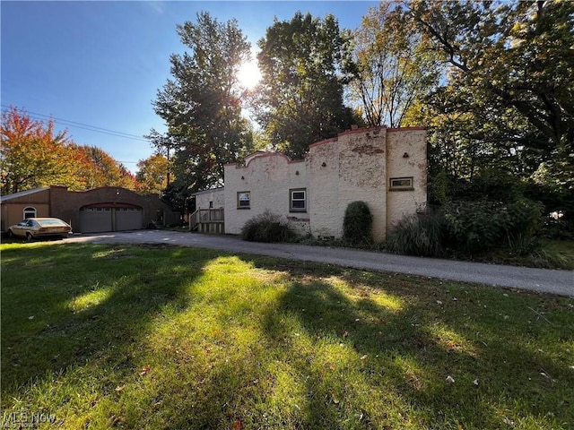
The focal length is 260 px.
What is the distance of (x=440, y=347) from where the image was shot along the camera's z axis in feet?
9.52

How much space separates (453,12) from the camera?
43.2 ft

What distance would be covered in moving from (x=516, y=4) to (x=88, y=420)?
18.2 meters

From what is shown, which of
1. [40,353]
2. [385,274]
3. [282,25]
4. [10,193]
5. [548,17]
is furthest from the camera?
[10,193]

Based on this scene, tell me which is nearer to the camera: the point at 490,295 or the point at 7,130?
the point at 490,295

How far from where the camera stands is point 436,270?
6.47 m

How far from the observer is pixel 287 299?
424 cm

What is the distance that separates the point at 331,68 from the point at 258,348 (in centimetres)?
2111

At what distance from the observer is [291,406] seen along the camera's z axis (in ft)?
6.77

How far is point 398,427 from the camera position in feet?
6.10

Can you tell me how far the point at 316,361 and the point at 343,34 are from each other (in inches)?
890

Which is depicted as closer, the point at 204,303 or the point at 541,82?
the point at 204,303

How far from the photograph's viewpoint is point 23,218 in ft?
60.7

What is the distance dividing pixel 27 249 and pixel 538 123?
24737 mm

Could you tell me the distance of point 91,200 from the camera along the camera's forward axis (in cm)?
2192

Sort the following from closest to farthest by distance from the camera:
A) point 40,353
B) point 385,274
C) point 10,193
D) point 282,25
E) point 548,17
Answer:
point 40,353 → point 385,274 → point 548,17 → point 282,25 → point 10,193

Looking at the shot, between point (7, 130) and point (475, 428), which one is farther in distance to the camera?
point (7, 130)

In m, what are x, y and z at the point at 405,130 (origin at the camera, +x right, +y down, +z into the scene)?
(4.81, -3.43, 10.33)

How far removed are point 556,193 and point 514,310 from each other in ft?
34.6

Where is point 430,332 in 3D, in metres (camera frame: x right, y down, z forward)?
(1.80, 1.48, 3.21)

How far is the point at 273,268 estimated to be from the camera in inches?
259

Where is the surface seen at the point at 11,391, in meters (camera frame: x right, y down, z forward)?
(-2.35, 1.50, 2.18)

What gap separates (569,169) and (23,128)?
38104 mm
